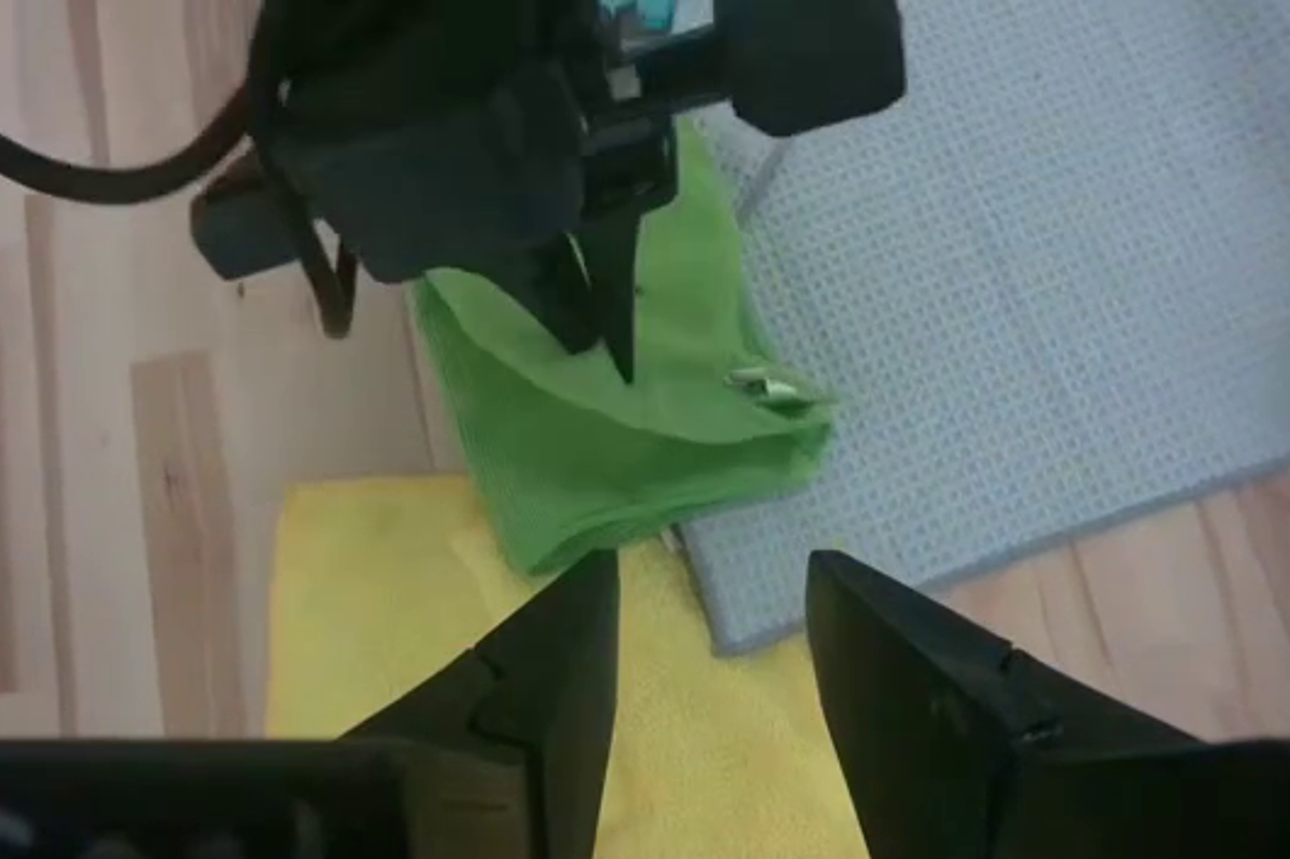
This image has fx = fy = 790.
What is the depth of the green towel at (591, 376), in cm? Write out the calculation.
Actual size ≈ 13.7 cm
Opposite edges: (461, 438), (745, 304)
Size in the image = sqrt((745 - 461)^2 + (438 - 304)^2) = 314 px
Distance = focal length * actual size / size in the image = 790 * 13.7 / 314 = 34.5 cm
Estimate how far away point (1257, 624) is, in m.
0.34
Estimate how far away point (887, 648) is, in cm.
7.9
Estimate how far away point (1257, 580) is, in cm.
34.5
